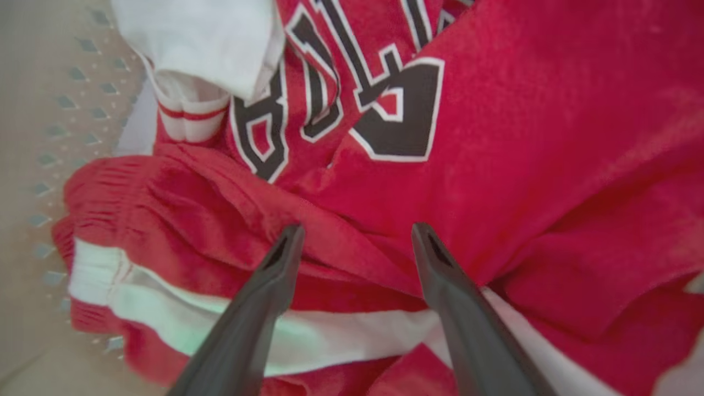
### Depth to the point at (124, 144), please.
0.141 meters

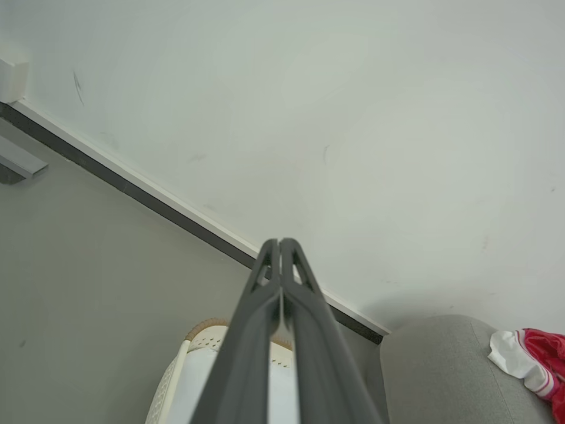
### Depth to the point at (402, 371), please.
0.621 meters

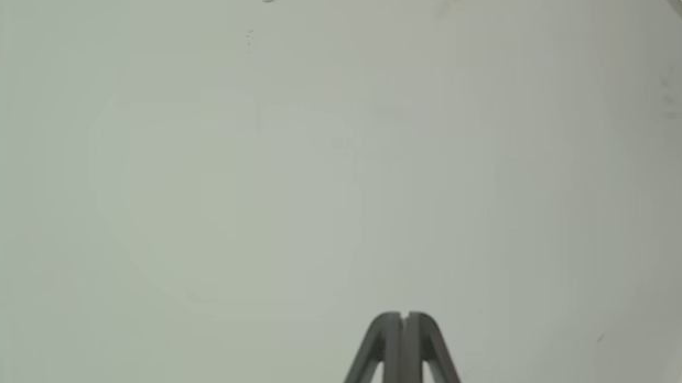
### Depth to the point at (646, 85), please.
0.522 meters

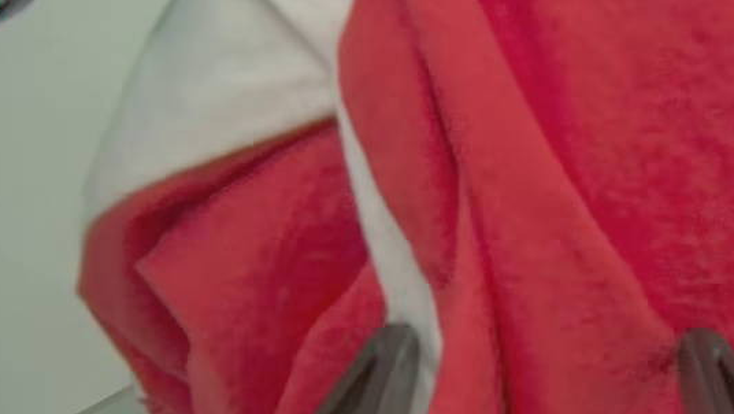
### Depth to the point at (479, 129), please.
0.103 meters

